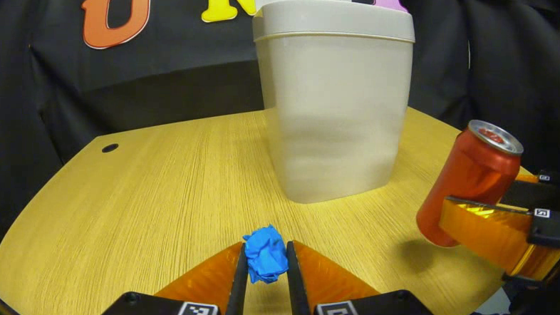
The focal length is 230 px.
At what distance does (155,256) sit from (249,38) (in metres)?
0.628

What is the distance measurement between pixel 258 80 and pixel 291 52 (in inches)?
18.75

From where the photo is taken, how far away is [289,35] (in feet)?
0.570

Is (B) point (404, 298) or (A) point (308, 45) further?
(A) point (308, 45)

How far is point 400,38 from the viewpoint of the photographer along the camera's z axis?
0.184 metres

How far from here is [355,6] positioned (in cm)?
15.9

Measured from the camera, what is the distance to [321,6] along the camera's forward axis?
0.157 m

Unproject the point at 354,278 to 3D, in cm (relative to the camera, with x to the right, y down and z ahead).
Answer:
(3.9, 7.0, 9.7)

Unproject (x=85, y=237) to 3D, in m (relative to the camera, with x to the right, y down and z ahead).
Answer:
(-0.267, 0.129, 0.209)

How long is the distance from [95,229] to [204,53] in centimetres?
56.8

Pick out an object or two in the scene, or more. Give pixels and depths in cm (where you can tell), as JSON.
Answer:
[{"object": "can", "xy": [469, 180]}, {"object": "desk", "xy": [152, 205], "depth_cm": 28.8}, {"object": "blue paper", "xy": [266, 254], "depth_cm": 13.0}, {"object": "bin", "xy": [333, 105], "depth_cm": 21.9}]

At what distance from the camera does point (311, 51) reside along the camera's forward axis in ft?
0.603

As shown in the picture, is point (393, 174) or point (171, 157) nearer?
point (393, 174)

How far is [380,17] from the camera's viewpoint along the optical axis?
16.8cm

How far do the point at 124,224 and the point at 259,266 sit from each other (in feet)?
0.777

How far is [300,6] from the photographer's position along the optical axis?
6.18 inches

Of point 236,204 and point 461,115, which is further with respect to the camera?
point 461,115

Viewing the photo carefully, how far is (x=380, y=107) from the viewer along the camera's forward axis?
0.749 feet
